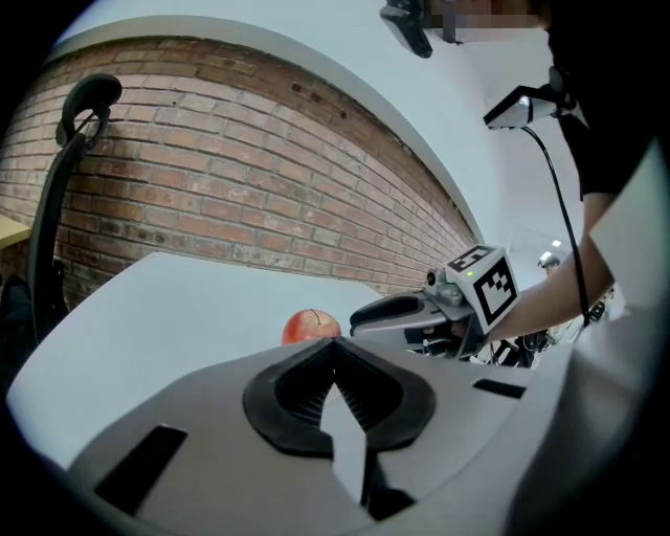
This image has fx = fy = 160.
### From where this photo was taken, how far away is the spot at [421, 223] (millimetres)? Reply in plain English.
Depth: 875mm.

### How much is the distance from the spot at [421, 223] to the spot at [326, 230] (millimetres)? Reply in plain English.
Straight line: 643mm.

### For the spot at [238, 328] and the spot at [244, 140], which is farther from the camera? Reply in plain English.
The spot at [244, 140] is deeper.

### If I'm looking through this camera, how far away is the spot at [326, 230] (millimetres)? Reply in plain English.
The depth is 583mm.

### The spot at [239, 171] — depth (millimetres)? Reply in plain English.
Looks like 381mm.

### Determine whether the spot at [321, 288] is located at a distance greater than 200mm from the camera. Return a boolean.
true

